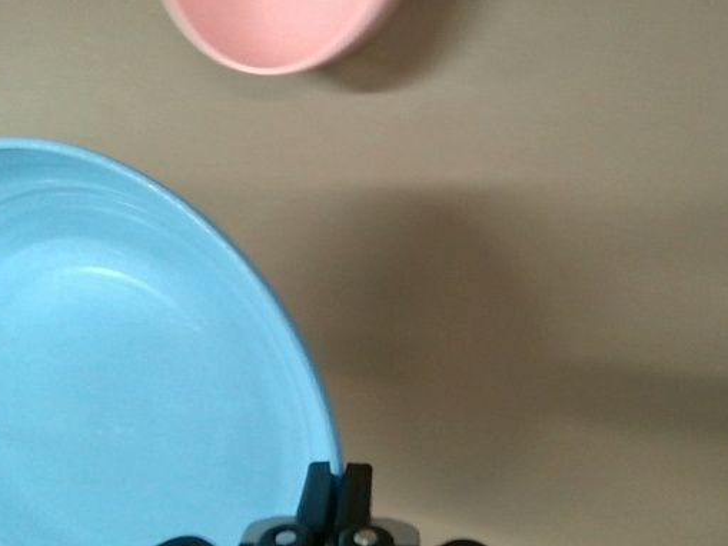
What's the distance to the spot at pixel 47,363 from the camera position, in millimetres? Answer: 210 mm.
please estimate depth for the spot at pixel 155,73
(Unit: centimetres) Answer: 35.8 cm.
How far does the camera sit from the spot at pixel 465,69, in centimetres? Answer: 27.6 cm.
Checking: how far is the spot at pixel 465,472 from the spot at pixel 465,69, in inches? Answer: 9.0 in.
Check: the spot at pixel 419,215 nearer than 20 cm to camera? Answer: No.
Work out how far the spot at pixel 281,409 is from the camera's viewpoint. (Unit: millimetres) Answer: 186 mm.
